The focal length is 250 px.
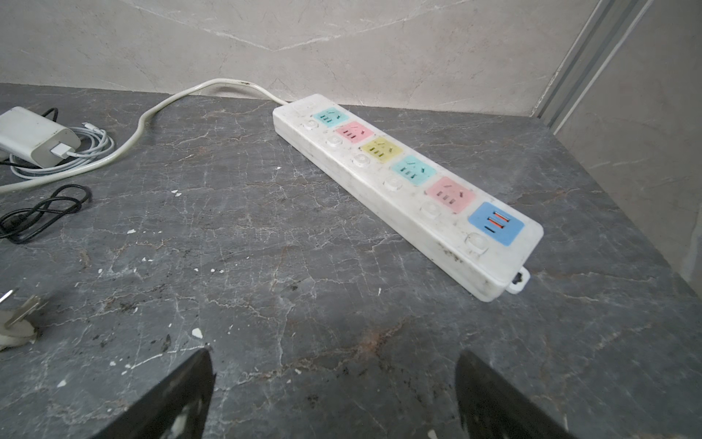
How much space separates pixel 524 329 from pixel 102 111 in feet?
1.81

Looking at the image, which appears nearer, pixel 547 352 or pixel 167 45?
pixel 547 352

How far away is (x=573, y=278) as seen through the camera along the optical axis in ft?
0.68

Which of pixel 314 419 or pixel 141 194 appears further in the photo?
pixel 141 194

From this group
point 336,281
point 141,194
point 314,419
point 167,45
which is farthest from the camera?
point 167,45

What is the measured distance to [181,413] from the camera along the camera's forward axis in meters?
0.08

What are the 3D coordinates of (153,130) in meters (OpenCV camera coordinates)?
(-0.245, -0.111, 0.327)

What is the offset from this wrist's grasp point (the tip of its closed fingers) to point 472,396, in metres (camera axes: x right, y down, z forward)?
(0.045, 0.006, -0.012)

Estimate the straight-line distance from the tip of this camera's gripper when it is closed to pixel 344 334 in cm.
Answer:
8.1

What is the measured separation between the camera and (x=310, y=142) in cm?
27.7

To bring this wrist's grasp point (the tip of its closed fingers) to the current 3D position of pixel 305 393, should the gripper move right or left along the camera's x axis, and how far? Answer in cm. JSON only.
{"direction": "left", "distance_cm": 2.0}

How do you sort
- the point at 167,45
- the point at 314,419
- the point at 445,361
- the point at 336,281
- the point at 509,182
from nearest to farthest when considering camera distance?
the point at 314,419, the point at 445,361, the point at 336,281, the point at 509,182, the point at 167,45

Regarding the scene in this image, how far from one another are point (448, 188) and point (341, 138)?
0.411 feet

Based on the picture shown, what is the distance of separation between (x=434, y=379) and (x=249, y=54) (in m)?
0.44

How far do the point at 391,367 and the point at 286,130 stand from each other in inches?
10.19

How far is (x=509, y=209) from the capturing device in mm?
214

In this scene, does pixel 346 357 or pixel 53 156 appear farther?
pixel 53 156

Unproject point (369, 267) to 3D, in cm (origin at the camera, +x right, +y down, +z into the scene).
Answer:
(2.7, 3.7, 20.7)

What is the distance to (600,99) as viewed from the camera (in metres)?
0.33

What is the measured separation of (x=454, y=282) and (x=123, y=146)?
0.37 meters

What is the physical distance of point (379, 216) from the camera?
24.1 centimetres

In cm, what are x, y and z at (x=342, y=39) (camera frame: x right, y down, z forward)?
(0.6, -24.4, 35.5)

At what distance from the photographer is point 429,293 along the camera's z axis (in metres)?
0.19

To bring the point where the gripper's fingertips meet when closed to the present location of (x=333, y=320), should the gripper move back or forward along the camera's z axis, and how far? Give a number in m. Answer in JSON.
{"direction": "forward", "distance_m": 0.083}

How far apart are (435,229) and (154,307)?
22.1 centimetres

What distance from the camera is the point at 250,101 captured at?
0.38m

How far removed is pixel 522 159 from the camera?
310mm
